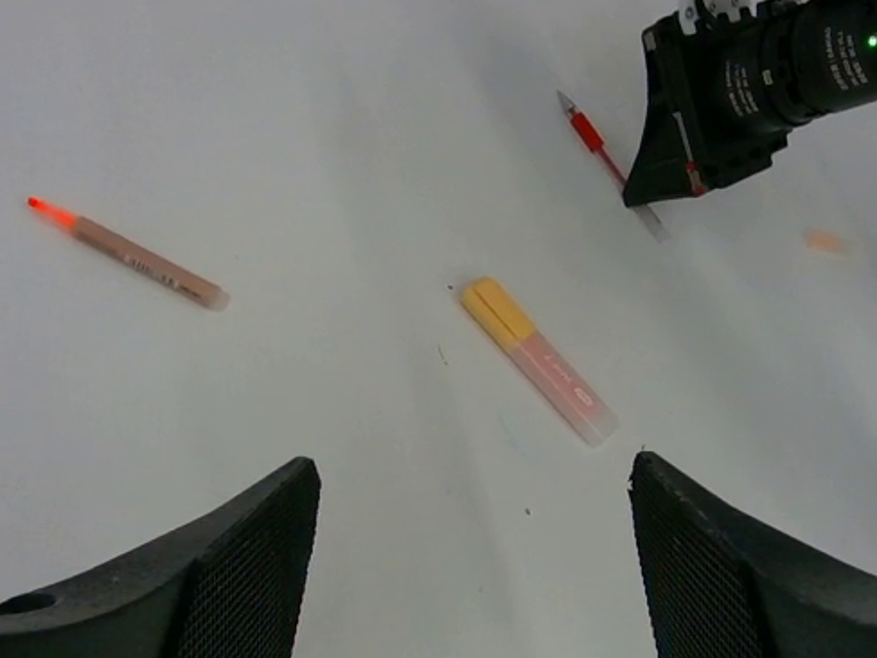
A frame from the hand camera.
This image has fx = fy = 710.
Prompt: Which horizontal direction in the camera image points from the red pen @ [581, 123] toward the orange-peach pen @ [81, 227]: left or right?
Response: Left.

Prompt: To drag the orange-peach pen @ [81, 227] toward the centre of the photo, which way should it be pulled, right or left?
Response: Right.

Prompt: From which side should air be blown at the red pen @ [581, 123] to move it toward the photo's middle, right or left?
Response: Right.

